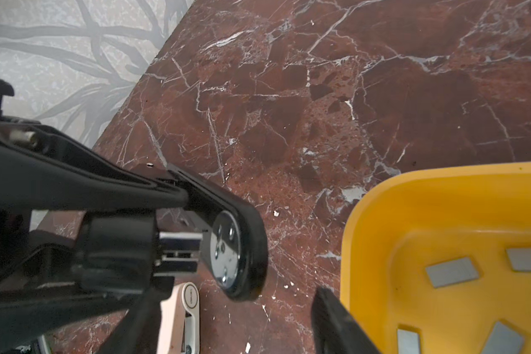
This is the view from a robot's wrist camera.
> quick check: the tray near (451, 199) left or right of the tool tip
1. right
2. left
1
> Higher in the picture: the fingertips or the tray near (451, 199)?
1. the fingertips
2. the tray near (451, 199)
2
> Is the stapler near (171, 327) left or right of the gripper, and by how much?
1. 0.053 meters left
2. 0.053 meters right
1
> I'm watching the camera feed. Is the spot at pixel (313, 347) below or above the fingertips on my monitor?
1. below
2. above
1
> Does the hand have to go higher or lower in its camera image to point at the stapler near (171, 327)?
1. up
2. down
2
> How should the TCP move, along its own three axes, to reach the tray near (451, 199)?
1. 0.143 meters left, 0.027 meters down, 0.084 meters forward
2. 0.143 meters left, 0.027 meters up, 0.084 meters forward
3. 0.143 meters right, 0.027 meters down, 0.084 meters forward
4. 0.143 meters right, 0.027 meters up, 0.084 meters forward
3
